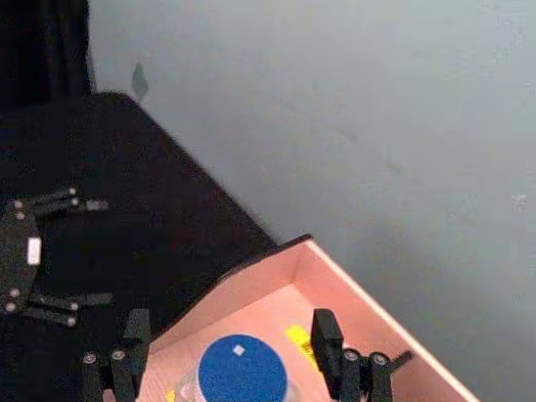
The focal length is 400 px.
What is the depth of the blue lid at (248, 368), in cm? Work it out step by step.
Actual size ≈ 5.0 cm
Endpoints: (199, 367), (284, 370)
Size in pixels = √((284 − 199)² + (370 − 367)²) = 85 px
Distance from the camera = focal length × actual size / size in pixels = 400 × 5.0 / 85 = 23.5 cm
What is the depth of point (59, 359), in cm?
36.8
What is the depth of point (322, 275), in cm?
31.4
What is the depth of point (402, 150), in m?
0.33
